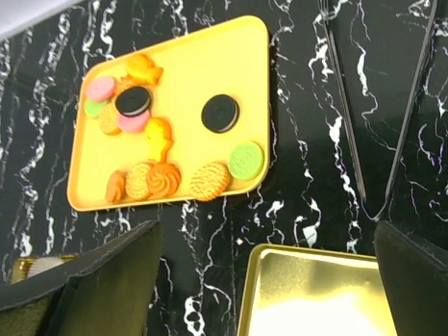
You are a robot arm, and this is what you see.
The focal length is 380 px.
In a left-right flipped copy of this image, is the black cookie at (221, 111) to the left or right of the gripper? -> Right.
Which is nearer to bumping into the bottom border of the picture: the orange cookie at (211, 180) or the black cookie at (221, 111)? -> The orange cookie.
